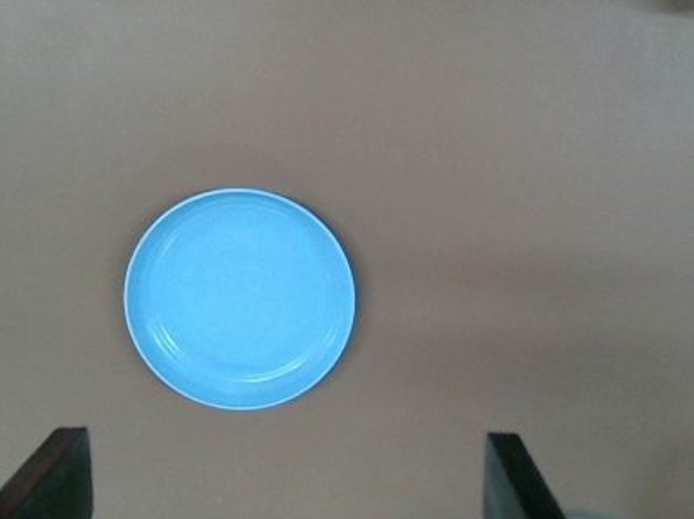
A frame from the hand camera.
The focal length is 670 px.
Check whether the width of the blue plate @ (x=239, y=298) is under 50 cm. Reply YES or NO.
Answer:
YES.
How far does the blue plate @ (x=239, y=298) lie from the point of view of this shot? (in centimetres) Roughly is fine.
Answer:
60 cm.
